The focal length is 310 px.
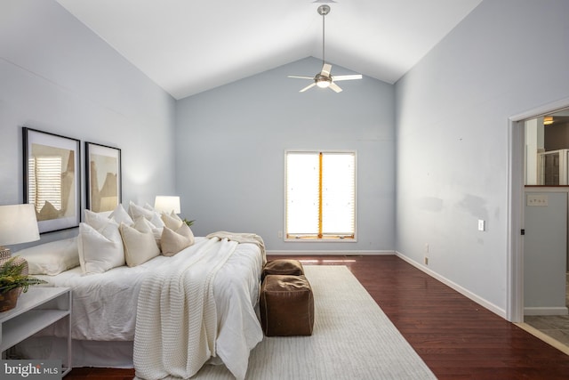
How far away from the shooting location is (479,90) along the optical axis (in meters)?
3.70

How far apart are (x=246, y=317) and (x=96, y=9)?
3.41 metres

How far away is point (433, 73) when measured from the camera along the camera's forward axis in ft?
15.7

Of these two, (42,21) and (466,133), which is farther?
(466,133)

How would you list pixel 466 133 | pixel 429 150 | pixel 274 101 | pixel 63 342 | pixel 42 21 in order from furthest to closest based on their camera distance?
pixel 274 101, pixel 429 150, pixel 466 133, pixel 42 21, pixel 63 342

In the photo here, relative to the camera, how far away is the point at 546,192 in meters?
3.41

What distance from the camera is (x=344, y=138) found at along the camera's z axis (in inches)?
253

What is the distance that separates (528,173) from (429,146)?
1.32 meters

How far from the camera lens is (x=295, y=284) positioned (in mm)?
3018

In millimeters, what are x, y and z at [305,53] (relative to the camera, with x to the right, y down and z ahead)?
(418, -2724, 6234)

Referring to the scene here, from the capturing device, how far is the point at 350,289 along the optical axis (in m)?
4.19

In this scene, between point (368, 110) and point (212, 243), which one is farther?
point (368, 110)

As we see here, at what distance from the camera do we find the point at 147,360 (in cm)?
227

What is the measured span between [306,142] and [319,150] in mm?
320

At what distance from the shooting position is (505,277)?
327cm

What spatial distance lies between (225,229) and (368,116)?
3749mm

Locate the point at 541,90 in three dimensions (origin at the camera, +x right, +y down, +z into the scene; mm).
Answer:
(2322, -898, 2809)

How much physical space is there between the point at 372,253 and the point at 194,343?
4.82 meters

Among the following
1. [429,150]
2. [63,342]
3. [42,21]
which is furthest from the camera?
[429,150]

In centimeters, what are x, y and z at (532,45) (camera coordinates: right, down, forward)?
(231, -134, 290)

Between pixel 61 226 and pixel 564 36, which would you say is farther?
pixel 61 226

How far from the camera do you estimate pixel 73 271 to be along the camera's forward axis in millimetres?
2592

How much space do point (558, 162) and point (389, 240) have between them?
3.21 m
